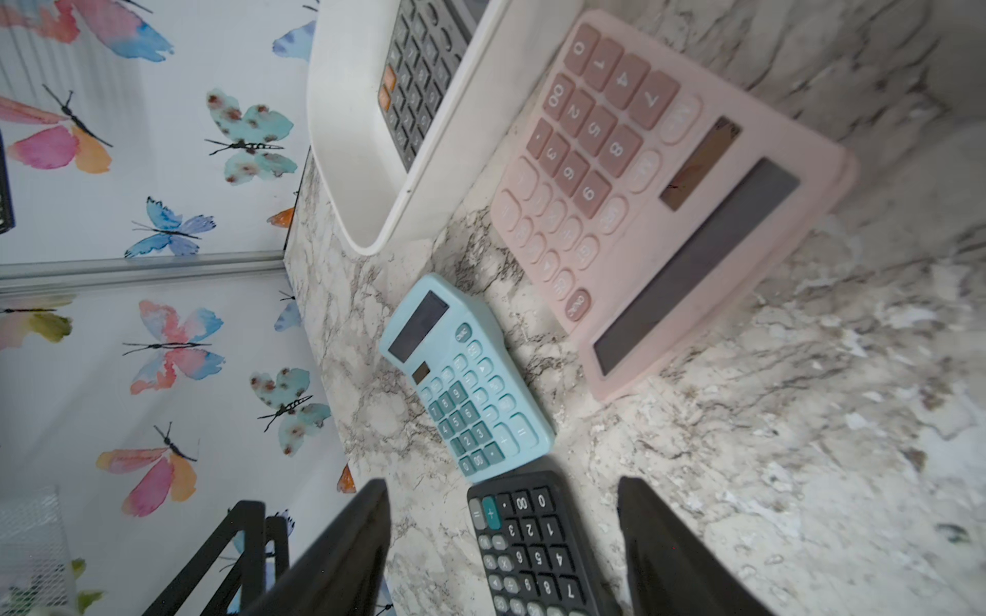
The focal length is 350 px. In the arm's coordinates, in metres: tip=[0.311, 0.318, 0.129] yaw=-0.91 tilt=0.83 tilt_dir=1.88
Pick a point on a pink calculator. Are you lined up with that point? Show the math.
Pink calculator: at (665, 187)
Spot straight below the gripper: (667, 375)
Offset right in the picture ≈ 0.001 m
Offset up in the picture ≈ 0.085 m
Picture right, in the arm's axes = (cos(yaw), sin(yaw)) = (cos(-0.91), sin(-0.91)) = (0.614, -0.790)
Picture up, in the arm's axes = (-sin(yaw), cos(yaw)) = (0.790, 0.614)
Move = offset right × picture right + offset up × picture up = 0.001 × (0.614, -0.790) + 0.085 × (0.790, 0.614) = (0.068, 0.051) m
New position = tip + move = (0.311, 0.318) + (0.068, 0.051) = (0.379, 0.369) m
Distance to move = √(0.068² + 0.051²) = 0.085 m
Lined up (within 0.02 m)? 0.085 ≥ 0.02, so no
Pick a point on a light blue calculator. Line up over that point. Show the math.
Light blue calculator: at (443, 334)
Spot straight below the gripper: (667, 375)
Offset right in the picture ≈ -0.152 m
Offset up in the picture ≈ -0.005 m, after correcting for the viewing angle (in raw pixels, the point is above the landing spot)
Picture right, in the arm's axes = (cos(yaw), sin(yaw)) = (cos(-0.91), sin(-0.91)) = (0.614, -0.790)
Picture up, in the arm's axes = (-sin(yaw), cos(yaw)) = (0.790, 0.614)
Move = offset right × picture right + offset up × picture up = -0.152 × (0.614, -0.790) + (-0.005) × (0.790, 0.614) = (-0.097, 0.117) m
New position = tip + move = (0.311, 0.318) + (-0.097, 0.117) = (0.214, 0.435) m
Distance to move = √((-0.097)² + 0.117²) = 0.152 m
Lined up before moving (within 0.02 m)? 0.152 ≥ 0.02, so no
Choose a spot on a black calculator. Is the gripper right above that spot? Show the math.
Black calculator: at (539, 563)
Spot straight below the gripper: (667, 375)
Offset right in the picture ≈ -0.062 m
Offset up in the picture ≈ -0.142 m
Picture right, in the arm's axes = (cos(yaw), sin(yaw)) = (cos(-0.91), sin(-0.91)) = (0.614, -0.790)
Picture up, in the arm's axes = (-sin(yaw), cos(yaw)) = (0.790, 0.614)
Move = offset right × picture right + offset up × picture up = -0.062 × (0.614, -0.790) + (-0.142) × (0.790, 0.614) = (-0.150, -0.038) m
New position = tip + move = (0.311, 0.318) + (-0.150, -0.038) = (0.161, 0.280) m
Distance to move = √((-0.150)² + (-0.038)²) = 0.155 m
Lined up (within 0.02 m)? 0.155 ≥ 0.02, so no
